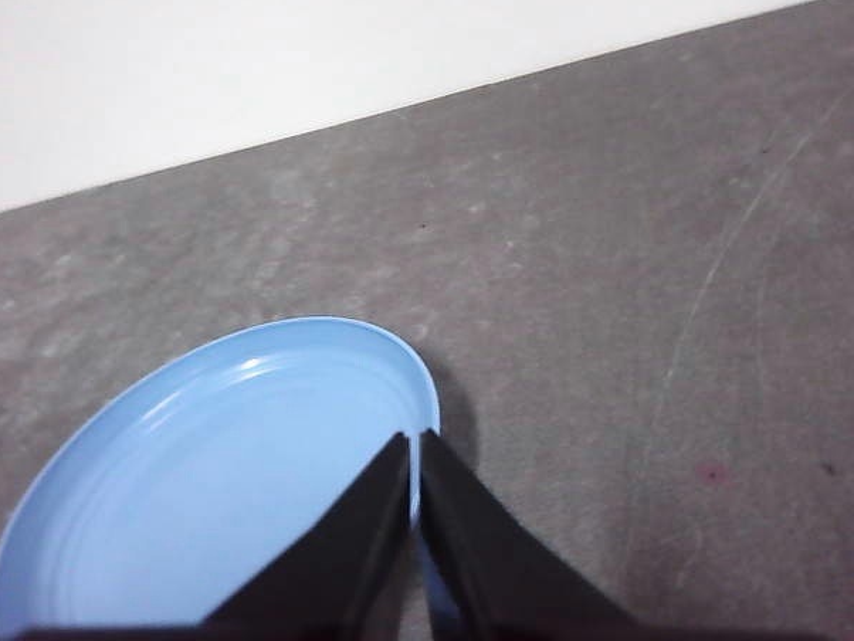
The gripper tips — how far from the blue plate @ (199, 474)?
About 22.3 cm
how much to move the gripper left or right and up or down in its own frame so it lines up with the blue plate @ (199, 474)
10.4 cm to the left / 12.1 cm down
